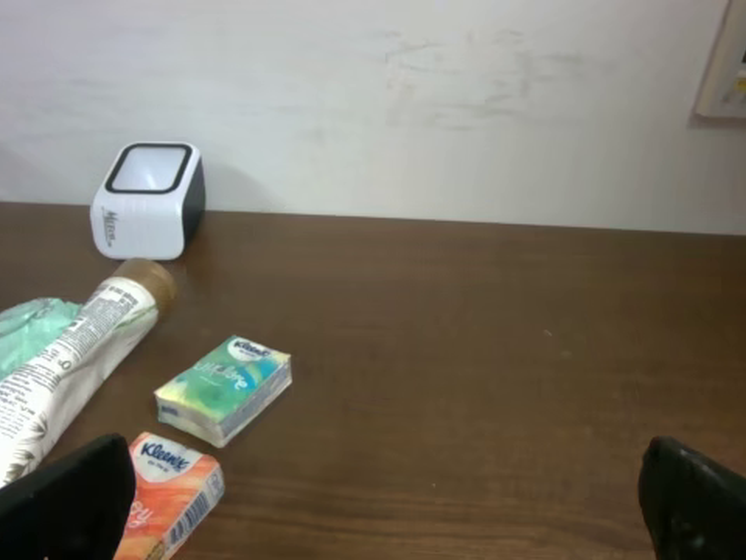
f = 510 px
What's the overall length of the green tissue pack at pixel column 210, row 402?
7.4 centimetres
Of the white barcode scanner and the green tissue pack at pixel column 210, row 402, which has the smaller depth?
the green tissue pack
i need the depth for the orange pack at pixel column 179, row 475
26.3 centimetres
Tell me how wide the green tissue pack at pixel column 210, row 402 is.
5.3 centimetres
